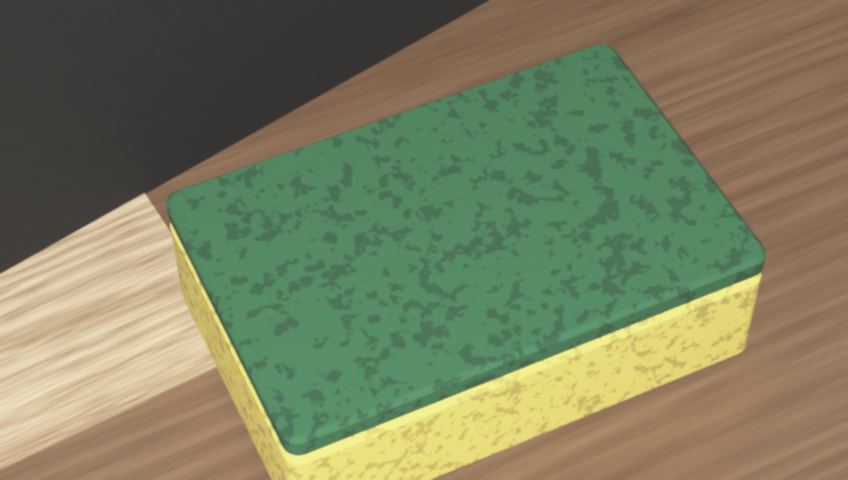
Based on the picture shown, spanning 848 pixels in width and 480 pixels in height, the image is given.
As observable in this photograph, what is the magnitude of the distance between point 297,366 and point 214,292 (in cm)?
2.5

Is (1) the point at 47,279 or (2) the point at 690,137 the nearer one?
(1) the point at 47,279

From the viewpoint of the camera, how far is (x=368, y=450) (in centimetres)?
34.9

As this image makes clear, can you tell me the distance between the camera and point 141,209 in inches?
16.34

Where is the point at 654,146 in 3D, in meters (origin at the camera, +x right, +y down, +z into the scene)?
(0.048, -0.020, 0.381)

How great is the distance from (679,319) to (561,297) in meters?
0.026

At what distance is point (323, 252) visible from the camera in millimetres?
364

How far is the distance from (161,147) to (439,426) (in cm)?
10.2

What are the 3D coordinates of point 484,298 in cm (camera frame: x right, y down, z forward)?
(1.2, 1.1, 35.6)

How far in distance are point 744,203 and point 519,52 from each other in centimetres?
6.9

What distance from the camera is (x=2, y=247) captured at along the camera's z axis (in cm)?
39.8

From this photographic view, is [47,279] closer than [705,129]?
Yes

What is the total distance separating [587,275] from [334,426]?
0.197ft

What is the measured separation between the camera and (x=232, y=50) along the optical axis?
406 mm

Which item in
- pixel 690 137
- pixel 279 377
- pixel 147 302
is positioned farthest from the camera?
pixel 690 137

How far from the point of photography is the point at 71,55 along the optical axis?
0.375m

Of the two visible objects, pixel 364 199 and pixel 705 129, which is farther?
pixel 705 129

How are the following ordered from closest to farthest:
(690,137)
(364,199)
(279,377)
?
(279,377)
(364,199)
(690,137)

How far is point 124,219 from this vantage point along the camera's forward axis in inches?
16.27

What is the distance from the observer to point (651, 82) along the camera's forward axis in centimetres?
44.0

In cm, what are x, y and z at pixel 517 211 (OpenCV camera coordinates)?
(1.9, -0.6, 37.0)

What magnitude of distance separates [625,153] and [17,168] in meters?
0.128

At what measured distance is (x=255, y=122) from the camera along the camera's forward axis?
428 mm
